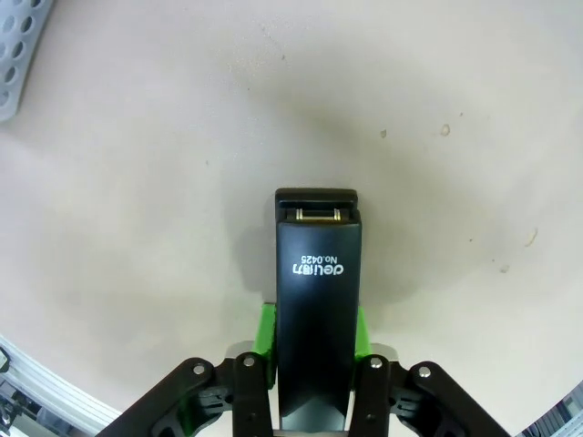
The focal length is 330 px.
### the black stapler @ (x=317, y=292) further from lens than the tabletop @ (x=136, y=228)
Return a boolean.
False

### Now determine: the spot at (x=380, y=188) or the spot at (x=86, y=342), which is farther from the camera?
The spot at (x=86, y=342).

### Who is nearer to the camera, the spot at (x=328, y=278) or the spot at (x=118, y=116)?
The spot at (x=328, y=278).

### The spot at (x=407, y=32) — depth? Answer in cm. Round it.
10 centimeters.

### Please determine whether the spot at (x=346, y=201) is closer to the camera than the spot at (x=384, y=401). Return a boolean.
False

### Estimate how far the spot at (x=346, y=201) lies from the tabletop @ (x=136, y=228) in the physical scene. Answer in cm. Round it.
10 centimeters.

